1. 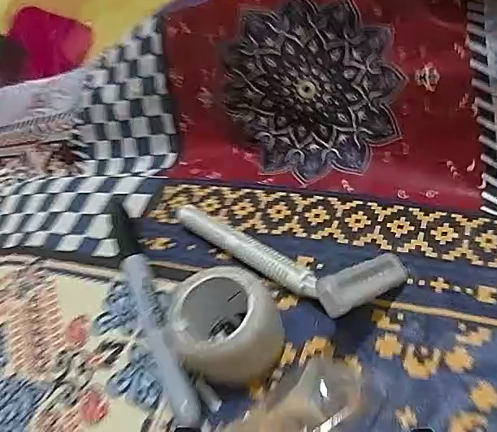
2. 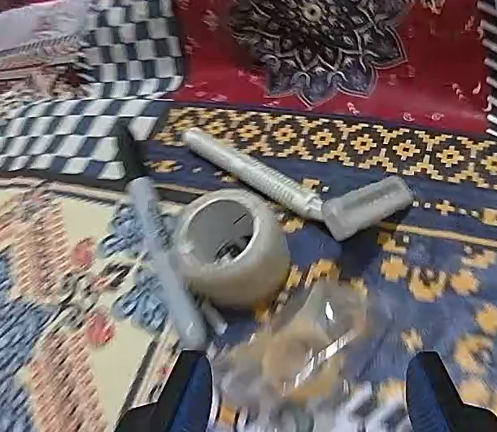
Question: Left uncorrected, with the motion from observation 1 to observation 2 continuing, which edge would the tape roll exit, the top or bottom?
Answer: top

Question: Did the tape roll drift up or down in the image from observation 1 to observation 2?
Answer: up

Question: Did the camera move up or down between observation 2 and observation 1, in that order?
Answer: up

